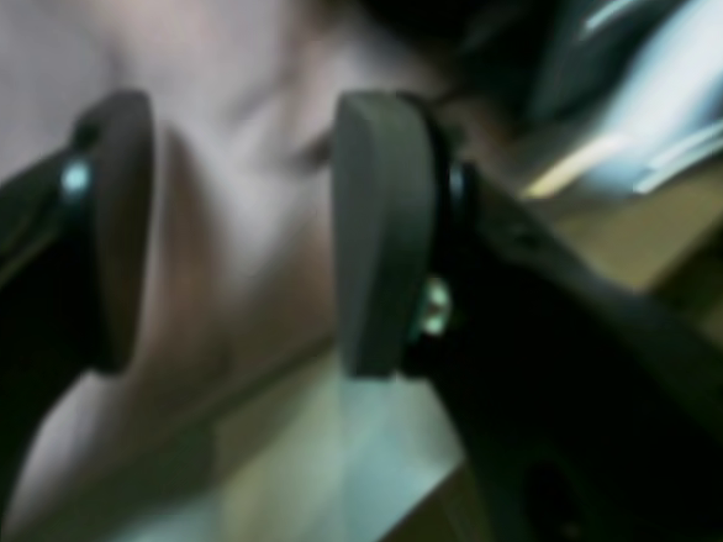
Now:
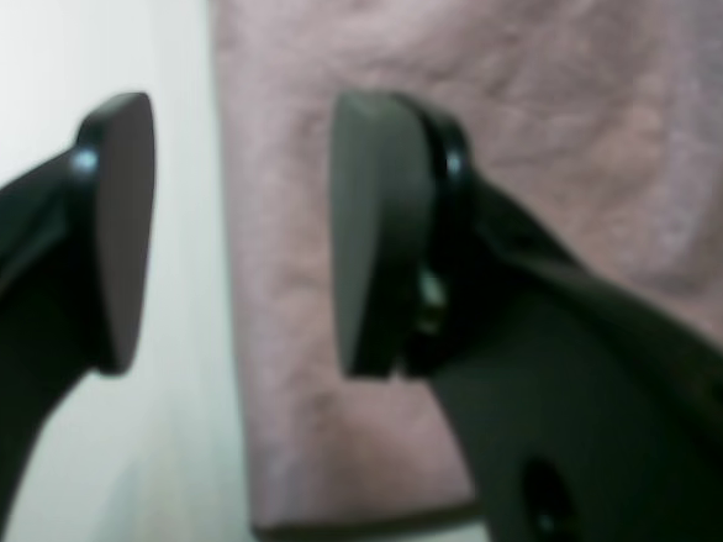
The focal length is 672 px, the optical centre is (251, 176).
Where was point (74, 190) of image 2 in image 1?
on the gripper
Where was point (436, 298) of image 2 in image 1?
on the gripper
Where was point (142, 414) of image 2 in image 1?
out of view
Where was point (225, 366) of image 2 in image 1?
out of view
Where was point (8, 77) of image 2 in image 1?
out of view
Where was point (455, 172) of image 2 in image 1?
on the gripper
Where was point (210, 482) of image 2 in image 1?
out of view
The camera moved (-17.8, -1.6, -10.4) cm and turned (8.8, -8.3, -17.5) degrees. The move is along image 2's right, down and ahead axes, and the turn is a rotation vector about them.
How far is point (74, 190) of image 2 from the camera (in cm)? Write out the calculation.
Match in image 1: it moves with the camera, so can't triangulate
Depth ≈ 8.9 cm
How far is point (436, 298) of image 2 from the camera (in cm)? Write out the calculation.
Match in image 1: it moves with the camera, so can't triangulate
Depth ≈ 9.0 cm
